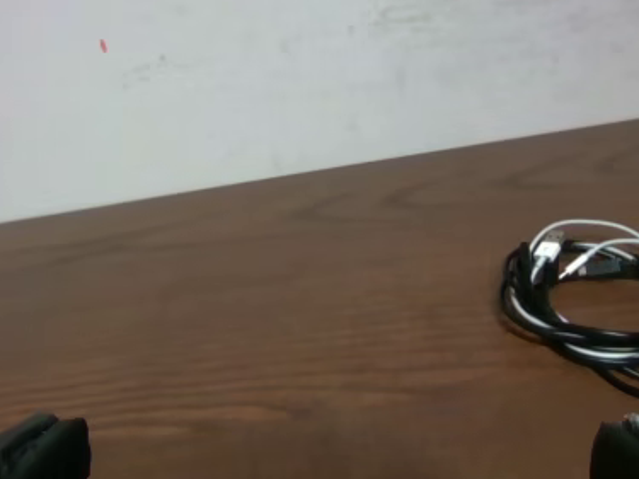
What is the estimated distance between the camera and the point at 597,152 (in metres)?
0.540

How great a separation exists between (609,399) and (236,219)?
1.220 feet

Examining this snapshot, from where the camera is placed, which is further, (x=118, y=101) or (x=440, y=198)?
(x=118, y=101)

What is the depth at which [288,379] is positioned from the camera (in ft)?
1.140

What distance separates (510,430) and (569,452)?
0.031 m

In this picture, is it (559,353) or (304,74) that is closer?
(559,353)

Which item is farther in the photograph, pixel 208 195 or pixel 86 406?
pixel 208 195

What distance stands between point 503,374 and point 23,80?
0.532m

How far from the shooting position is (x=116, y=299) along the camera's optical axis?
465 mm

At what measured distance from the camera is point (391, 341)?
14.20 inches

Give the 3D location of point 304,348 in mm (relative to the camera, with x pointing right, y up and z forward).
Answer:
(-10, -73, 371)

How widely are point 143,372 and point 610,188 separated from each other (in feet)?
1.354

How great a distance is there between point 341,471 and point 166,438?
4.27 inches

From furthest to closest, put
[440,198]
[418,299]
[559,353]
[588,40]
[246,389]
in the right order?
[588,40] > [440,198] > [418,299] > [246,389] > [559,353]

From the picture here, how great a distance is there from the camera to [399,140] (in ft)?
1.965

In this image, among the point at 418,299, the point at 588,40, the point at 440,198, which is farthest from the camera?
the point at 588,40

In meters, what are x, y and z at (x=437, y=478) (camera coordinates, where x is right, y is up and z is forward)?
(0.059, -0.118, 0.269)

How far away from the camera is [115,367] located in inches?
15.34

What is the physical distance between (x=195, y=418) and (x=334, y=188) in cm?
30.1

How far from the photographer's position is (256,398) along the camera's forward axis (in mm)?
338

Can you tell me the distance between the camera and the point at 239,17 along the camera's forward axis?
21.28 inches

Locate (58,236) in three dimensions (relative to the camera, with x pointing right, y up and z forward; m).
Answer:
(-0.272, 0.003, 0.591)

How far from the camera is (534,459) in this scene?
268mm
